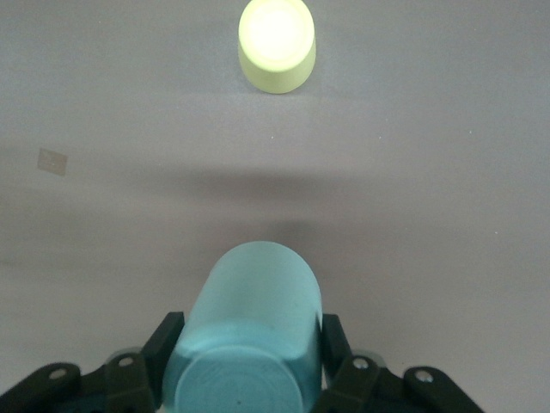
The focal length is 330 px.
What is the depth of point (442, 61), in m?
0.327
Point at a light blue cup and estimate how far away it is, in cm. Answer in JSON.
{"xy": [245, 356], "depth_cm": 11.1}
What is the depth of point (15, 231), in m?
0.372
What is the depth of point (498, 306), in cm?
39.2
